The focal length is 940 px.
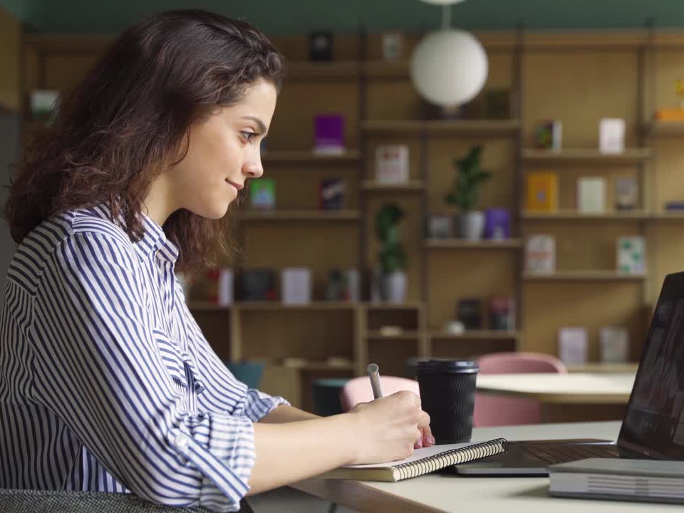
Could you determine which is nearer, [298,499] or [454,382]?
[454,382]

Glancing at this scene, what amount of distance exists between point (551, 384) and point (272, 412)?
1.76 m

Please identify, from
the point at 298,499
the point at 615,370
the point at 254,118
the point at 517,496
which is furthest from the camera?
the point at 615,370

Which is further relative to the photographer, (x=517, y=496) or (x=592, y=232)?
(x=592, y=232)

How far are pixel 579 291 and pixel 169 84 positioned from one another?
5.39 meters

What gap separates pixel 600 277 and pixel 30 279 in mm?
5383

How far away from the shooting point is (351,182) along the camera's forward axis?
6.44m

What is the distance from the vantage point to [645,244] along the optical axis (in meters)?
6.22

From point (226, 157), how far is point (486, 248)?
5212 mm

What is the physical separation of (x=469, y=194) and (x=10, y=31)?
3.21 metres

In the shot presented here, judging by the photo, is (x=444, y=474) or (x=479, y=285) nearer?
(x=444, y=474)

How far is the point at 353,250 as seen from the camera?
253 inches

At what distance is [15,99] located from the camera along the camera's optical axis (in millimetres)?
6378

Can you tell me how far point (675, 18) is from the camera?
6.31m

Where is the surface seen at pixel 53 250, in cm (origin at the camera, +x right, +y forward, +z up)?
(-31, 102, 1)

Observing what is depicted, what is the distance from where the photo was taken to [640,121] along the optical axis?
20.5 ft

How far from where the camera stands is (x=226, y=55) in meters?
1.27

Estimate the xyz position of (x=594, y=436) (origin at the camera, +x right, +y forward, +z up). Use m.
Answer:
(0.42, 1.56, -0.30)

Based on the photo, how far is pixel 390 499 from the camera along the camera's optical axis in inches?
40.9

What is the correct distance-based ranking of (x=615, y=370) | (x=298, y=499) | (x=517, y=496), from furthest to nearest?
1. (x=615, y=370)
2. (x=298, y=499)
3. (x=517, y=496)

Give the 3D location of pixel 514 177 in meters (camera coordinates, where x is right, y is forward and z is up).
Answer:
(1.17, 6.34, 0.53)

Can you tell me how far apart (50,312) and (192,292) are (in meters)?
5.51

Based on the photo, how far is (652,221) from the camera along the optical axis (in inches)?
245
